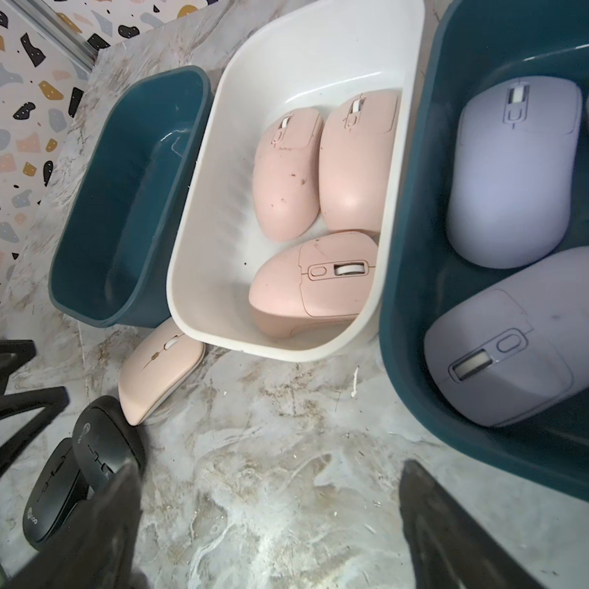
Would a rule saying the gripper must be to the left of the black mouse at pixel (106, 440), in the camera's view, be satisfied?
No.

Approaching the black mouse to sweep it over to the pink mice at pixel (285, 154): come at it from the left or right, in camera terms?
Left.

